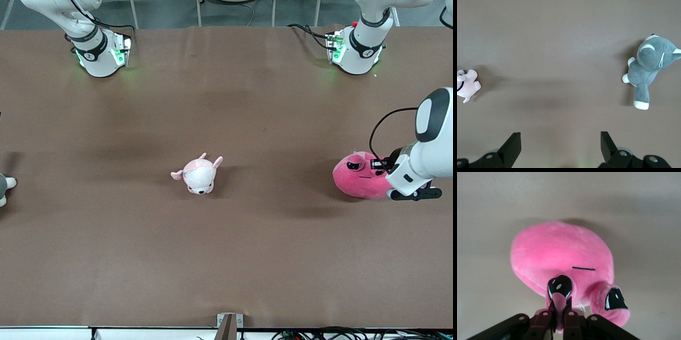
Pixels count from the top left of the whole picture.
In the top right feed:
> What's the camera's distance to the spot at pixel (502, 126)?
About 65.4 centimetres.
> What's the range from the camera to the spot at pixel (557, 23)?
Around 56.0 centimetres.
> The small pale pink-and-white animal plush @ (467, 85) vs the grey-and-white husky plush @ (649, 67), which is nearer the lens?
The grey-and-white husky plush is in front.
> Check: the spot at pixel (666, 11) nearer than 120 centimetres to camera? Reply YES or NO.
YES
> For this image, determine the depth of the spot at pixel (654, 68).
Somewhere near 45.5 centimetres.
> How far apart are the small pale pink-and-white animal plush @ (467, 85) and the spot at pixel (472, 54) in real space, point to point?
14.3 centimetres or so.
